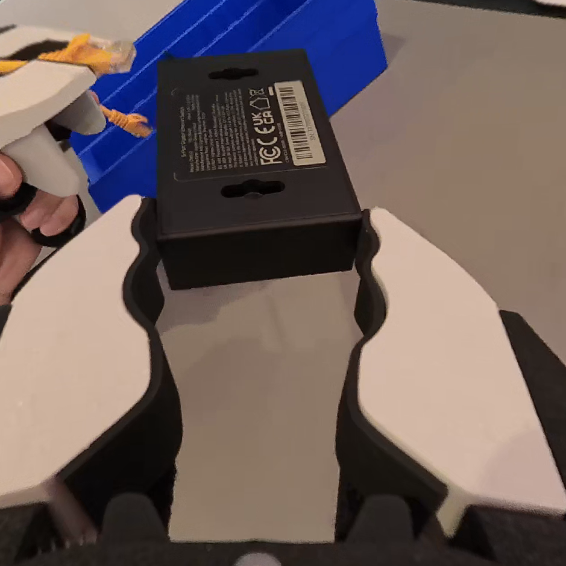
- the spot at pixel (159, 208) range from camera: 123 mm
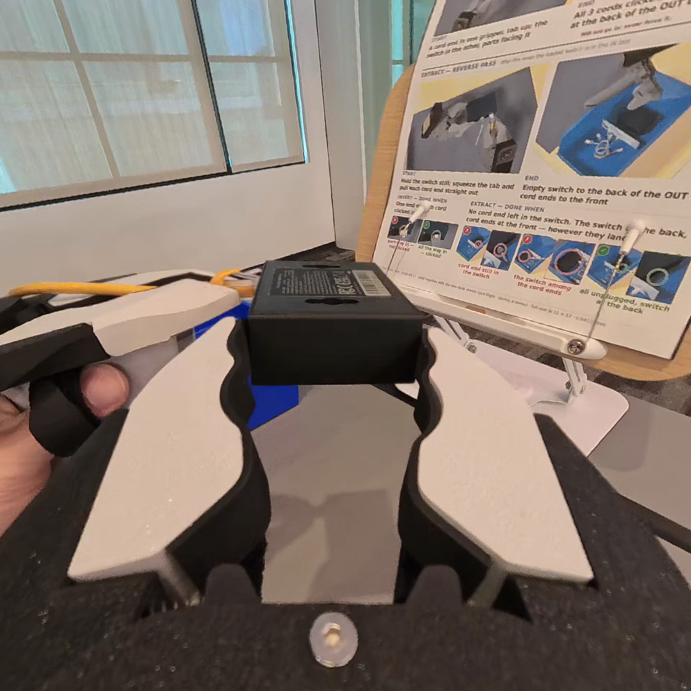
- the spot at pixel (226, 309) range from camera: 169 mm
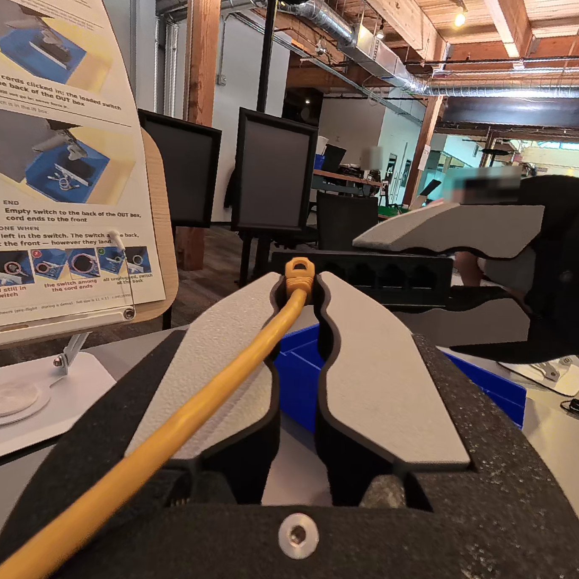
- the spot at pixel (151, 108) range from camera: 3938 mm
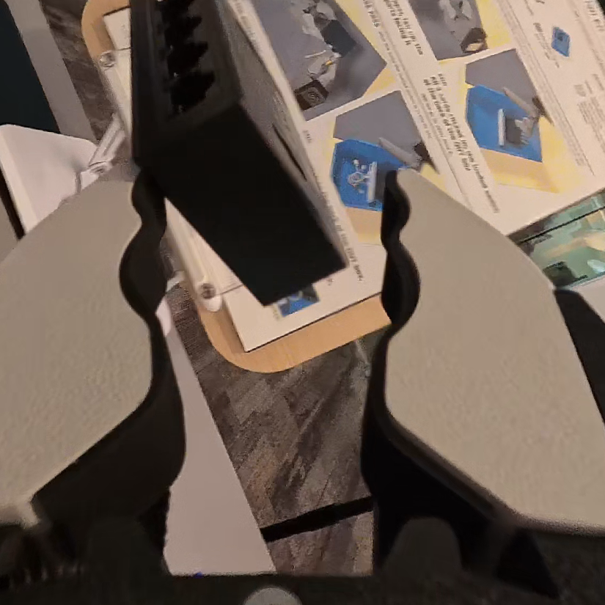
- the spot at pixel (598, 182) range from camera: 497 mm
